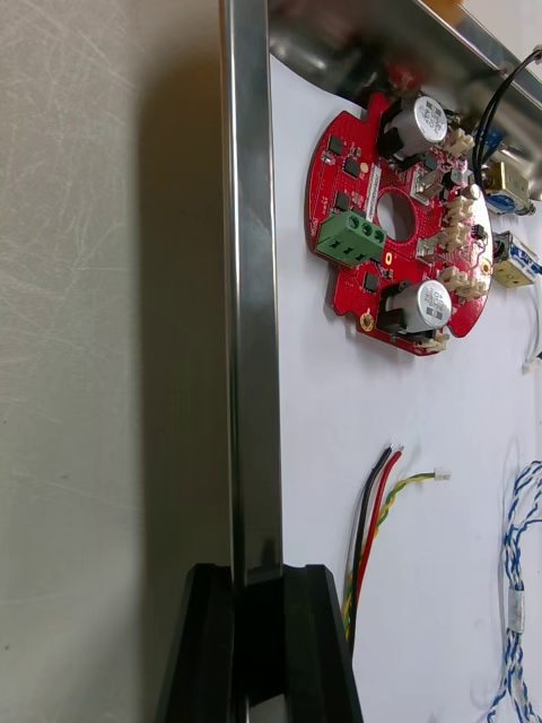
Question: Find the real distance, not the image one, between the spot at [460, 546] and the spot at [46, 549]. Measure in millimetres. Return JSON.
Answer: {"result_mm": 164}

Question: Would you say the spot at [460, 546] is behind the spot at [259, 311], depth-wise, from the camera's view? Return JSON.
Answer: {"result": true}

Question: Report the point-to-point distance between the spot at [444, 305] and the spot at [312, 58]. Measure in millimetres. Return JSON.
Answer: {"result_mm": 87}

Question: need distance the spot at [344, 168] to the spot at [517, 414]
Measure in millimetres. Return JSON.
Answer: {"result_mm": 157}

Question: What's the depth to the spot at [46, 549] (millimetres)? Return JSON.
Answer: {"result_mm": 102}

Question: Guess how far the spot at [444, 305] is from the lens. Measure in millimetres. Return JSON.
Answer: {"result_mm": 145}

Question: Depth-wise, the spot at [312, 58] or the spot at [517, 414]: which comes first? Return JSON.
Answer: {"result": "spot at [312, 58]"}

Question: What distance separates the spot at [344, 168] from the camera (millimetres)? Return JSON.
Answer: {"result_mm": 142}

